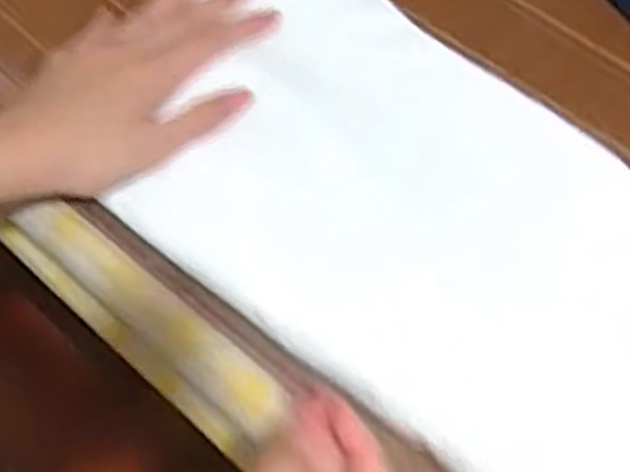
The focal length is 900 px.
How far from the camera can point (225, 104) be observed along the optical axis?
16.21 inches

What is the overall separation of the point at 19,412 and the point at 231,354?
57.7cm

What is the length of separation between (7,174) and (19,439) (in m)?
0.594

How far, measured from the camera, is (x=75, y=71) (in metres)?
0.406

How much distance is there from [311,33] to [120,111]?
0.339 ft

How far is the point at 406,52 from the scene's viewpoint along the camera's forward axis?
0.426 meters

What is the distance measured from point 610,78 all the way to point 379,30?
5.10 inches

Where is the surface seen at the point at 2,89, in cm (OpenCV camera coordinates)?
(-16.0, -7.5, 44.4)

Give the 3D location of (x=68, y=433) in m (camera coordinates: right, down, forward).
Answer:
(-0.254, 0.204, 0.899)

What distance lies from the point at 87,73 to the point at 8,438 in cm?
60.0

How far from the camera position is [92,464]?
2.966 ft

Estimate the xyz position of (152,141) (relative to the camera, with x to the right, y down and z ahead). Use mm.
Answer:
(-74, -43, 401)

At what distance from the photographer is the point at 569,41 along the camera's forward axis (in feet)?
1.594

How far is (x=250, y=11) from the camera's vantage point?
44.4 centimetres

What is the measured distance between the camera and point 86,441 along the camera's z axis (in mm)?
902

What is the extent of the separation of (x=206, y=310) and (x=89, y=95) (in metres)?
0.109

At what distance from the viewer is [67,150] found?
1.248 ft

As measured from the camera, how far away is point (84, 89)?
15.53 inches
